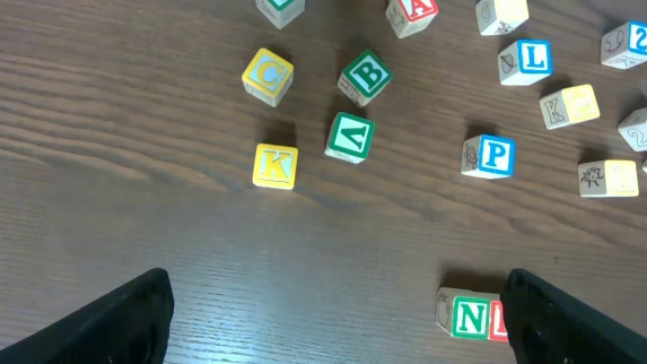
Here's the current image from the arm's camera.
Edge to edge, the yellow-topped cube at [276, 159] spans 3.0 cm.
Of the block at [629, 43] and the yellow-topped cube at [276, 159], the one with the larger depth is the block.
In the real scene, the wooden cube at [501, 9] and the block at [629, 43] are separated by 12.4 cm, point to point.
